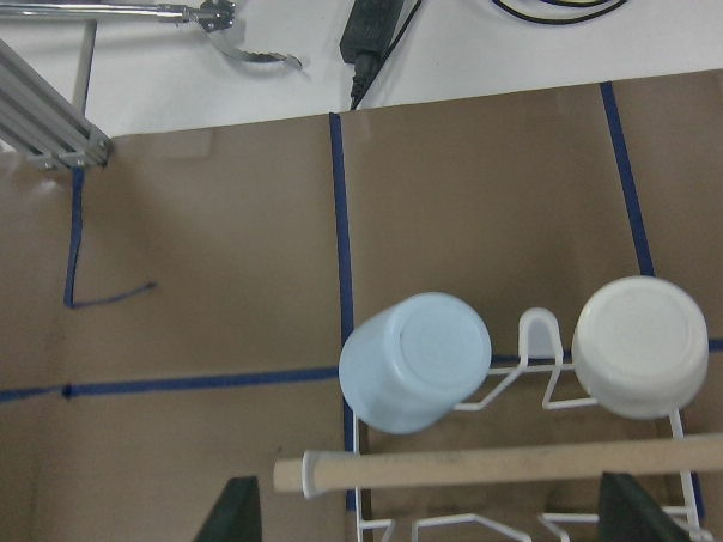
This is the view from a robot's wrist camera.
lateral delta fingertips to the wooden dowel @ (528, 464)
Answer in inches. Estimate: 1.9 inches right.
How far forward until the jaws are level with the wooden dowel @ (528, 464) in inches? 3.0 inches from the fingertips.
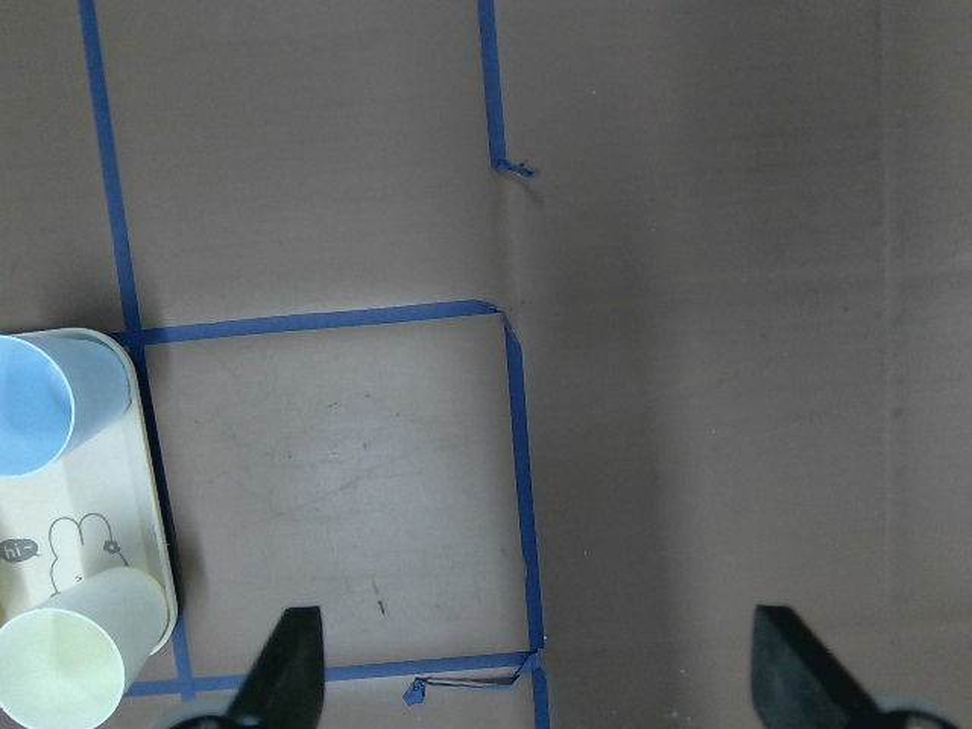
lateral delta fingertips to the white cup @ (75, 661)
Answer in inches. Estimate: 11.0 inches left.
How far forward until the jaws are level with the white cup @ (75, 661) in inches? 10.5 inches from the fingertips.
